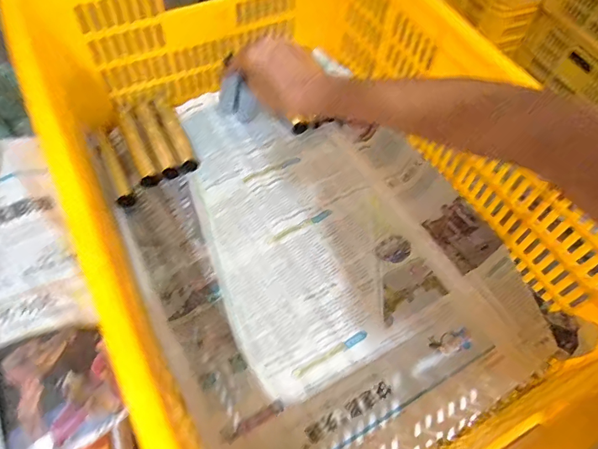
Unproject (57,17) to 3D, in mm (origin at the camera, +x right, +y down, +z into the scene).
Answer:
(-275, -236, 503)

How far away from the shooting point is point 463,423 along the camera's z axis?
0.444 metres

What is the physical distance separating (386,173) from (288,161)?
0.442 ft

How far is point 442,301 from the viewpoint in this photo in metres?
0.507

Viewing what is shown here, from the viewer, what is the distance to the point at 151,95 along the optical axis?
64.0 cm

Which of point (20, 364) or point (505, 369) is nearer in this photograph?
point (20, 364)

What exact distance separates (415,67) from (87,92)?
0.429 meters

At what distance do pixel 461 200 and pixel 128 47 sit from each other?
46.9cm

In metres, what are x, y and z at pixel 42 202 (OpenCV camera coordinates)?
(-0.209, -0.018, 0.361)

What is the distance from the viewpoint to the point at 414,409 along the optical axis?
0.451 meters

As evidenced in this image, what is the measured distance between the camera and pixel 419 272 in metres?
0.527

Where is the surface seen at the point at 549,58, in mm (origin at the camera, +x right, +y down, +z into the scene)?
(749, -495, 1320)

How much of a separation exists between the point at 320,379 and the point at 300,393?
25 millimetres

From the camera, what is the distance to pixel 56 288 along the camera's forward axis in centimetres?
32.3

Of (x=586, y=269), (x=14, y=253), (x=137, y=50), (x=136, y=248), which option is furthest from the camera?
(x=137, y=50)

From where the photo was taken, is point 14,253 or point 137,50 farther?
point 137,50

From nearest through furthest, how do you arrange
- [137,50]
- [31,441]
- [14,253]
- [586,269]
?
1. [31,441]
2. [14,253]
3. [586,269]
4. [137,50]

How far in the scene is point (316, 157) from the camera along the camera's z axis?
60.7cm

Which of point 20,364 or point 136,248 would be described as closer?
point 20,364

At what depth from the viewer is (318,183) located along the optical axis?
58.5cm

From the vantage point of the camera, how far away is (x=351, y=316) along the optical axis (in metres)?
0.491

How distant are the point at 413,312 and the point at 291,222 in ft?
0.597

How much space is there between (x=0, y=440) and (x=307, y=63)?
380 millimetres
